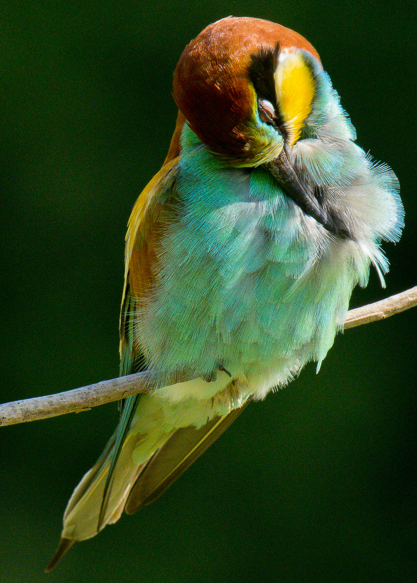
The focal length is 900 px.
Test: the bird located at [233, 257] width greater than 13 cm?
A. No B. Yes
A
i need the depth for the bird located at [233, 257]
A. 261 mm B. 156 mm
A
